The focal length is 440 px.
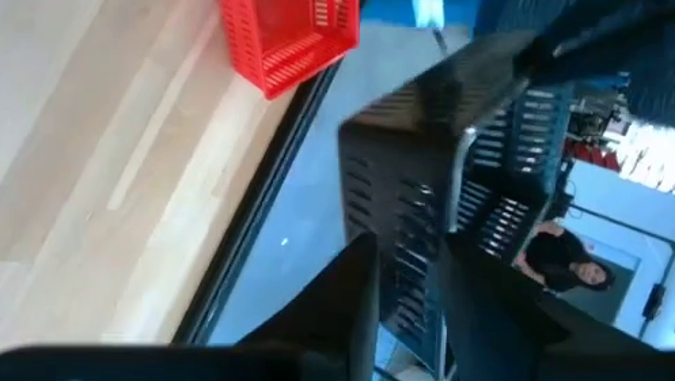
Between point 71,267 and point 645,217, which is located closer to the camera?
point 71,267

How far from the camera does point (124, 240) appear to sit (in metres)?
0.399

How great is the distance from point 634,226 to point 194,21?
3962mm

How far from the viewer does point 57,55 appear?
0.977 ft

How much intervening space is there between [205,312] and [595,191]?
382.0 centimetres

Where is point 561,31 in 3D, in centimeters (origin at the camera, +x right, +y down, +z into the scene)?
(8.5, -6.0, 16.1)

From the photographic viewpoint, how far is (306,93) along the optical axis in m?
0.526

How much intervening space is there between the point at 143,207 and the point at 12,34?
0.172 metres

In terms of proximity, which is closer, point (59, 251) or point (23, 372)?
point (23, 372)

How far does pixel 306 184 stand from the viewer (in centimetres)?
218.7

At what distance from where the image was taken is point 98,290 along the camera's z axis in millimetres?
397

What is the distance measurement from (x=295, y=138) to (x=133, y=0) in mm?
243

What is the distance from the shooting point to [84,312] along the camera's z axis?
0.393 metres

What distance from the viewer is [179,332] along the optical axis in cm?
51.3

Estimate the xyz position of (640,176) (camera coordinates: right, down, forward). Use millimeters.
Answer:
(2466, -116, 3426)

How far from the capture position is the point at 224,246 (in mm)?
523

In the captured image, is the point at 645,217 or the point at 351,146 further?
the point at 645,217

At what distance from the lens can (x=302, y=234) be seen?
2.339 metres

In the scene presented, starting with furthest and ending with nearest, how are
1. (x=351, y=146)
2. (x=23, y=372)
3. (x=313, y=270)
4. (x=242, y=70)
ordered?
(x=313, y=270) → (x=242, y=70) → (x=351, y=146) → (x=23, y=372)

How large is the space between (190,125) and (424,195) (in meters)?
0.336

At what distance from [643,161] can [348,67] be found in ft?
9.245

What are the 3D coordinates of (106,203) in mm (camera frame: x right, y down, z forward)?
(-189, 10, 371)

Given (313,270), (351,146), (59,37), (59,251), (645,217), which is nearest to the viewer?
(351,146)
